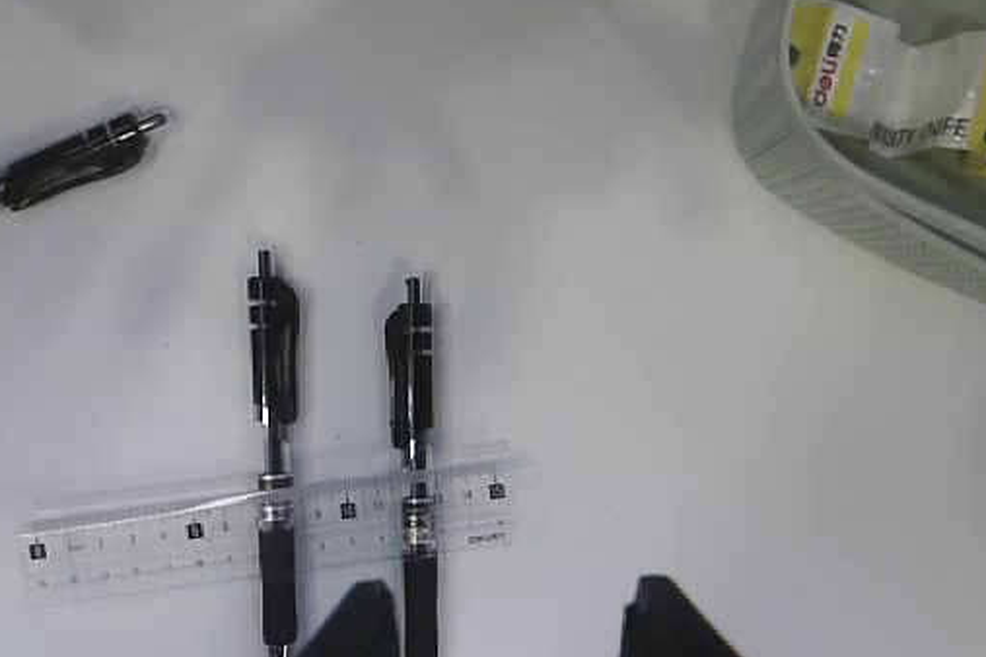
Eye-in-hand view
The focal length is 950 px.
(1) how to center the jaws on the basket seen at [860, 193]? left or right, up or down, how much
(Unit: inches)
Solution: 3.8 to the right, 0.8 up
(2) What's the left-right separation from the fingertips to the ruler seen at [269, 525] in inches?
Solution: 3.0 to the left
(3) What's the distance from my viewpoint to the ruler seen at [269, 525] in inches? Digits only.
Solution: 12.5
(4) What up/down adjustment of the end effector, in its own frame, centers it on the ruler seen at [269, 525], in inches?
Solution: 3.7 down
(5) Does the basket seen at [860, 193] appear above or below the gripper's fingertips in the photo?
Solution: above
